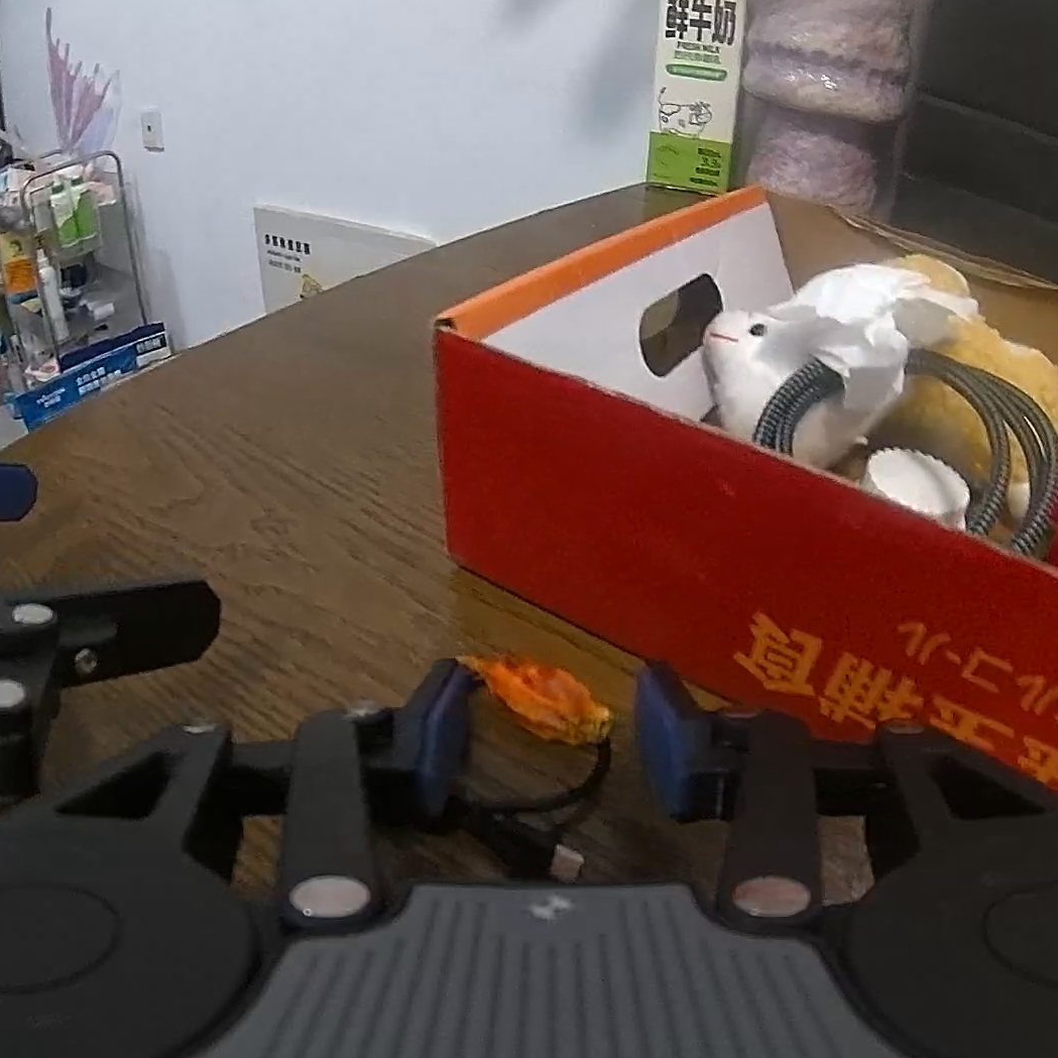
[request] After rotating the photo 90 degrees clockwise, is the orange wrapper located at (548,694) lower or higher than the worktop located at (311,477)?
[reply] Lower
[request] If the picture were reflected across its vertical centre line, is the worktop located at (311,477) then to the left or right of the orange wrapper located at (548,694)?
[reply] Right
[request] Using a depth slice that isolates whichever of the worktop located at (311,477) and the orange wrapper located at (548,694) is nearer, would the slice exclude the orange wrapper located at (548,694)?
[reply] No
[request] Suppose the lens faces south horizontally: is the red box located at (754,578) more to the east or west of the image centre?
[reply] West
